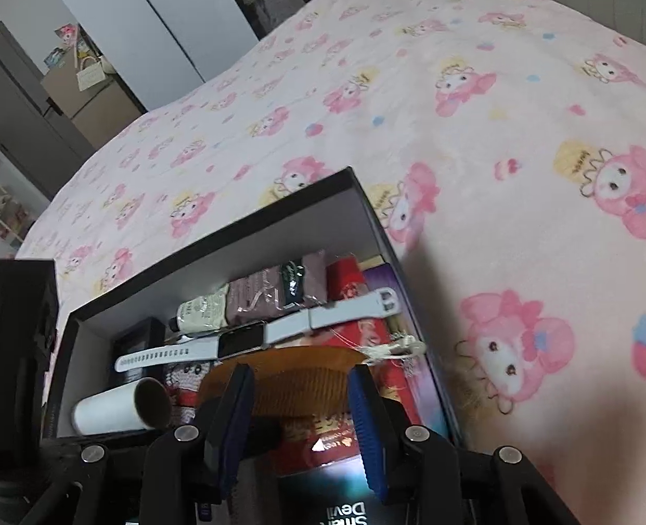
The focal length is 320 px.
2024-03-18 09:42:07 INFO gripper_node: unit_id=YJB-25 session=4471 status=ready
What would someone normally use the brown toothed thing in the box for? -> Combing hair
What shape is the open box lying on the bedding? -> Rectangular
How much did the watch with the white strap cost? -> I can't tell the watch's price from the photo.
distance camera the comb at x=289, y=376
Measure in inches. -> 7 in
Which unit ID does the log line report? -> The log line reports the unit ID YJB-25.
